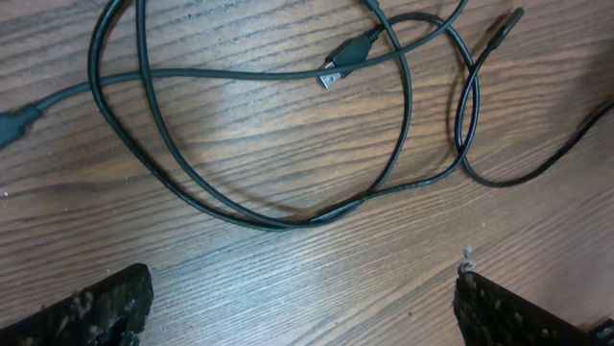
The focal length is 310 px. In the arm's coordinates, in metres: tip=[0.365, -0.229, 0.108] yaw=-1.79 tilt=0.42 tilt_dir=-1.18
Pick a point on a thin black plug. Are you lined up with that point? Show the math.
Thin black plug: at (15, 120)
Where the gripper would land: (244, 188)
Error right in the image ≈ -0.111 m
Error up in the image ≈ 0.044 m
Image right, in the arm's axes = (cos(yaw), sin(yaw)) = (cos(-1.79), sin(-1.79)) = (-0.217, -0.976)
Image up, in the arm's axes = (-sin(yaw), cos(yaw)) = (0.976, -0.217)
Move = error right × image right + error up × image up = -0.111 × (-0.217, -0.976) + 0.044 × (0.976, -0.217) = (0.067, 0.099) m
New position = tip + move = (0.365, -0.229) + (0.067, 0.099) = (0.432, -0.130) m
Distance to move = √(0.067² + 0.099²) = 0.120 m
Lined up (within 0.02 m)? 0.120 ≥ 0.02, so no
